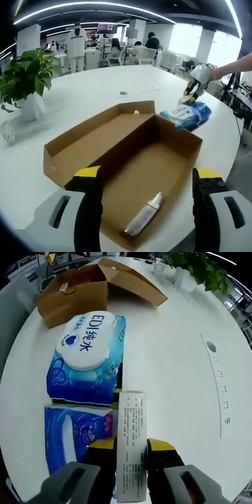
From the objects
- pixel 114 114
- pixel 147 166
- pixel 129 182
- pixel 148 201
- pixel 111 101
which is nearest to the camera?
pixel 148 201

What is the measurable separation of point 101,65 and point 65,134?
10.209 feet

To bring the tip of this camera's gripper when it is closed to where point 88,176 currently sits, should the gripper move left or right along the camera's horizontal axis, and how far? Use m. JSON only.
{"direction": "left", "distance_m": 0.054}

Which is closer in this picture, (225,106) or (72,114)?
(72,114)

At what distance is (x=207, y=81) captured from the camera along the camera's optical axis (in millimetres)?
330

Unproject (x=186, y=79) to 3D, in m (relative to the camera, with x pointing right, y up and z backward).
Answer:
(2.024, 1.637, -3.184)

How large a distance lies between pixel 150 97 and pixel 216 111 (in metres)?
0.440

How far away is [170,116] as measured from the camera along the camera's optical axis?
35.2 cm

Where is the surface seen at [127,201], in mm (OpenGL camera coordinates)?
(-3, -169, -209)

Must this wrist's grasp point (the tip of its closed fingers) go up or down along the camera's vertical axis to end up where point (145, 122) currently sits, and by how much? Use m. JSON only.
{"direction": "up", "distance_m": 0.055}

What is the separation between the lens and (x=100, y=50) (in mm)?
2581

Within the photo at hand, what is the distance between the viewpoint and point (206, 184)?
0.210 ft

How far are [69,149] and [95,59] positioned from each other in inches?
121.25

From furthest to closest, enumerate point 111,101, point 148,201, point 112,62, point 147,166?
point 112,62 → point 111,101 → point 147,166 → point 148,201

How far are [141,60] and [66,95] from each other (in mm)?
2657

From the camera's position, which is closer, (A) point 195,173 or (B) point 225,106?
(A) point 195,173

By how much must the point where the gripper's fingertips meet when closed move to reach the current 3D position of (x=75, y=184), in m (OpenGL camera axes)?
(-0.061, 0.000, 0.050)

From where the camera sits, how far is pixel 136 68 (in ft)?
3.269

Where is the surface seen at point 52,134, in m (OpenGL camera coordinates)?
(-0.271, -0.032, -0.343)

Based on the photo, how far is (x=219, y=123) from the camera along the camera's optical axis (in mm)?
427

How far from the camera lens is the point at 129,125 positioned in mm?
288

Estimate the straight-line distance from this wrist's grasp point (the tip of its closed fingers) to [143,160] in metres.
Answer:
0.176

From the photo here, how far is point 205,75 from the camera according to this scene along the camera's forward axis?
31.0cm

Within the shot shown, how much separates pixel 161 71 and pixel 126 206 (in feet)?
3.747

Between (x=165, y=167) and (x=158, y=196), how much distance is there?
3.66 inches

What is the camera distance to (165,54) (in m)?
2.939

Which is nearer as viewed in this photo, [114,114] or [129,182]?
[129,182]
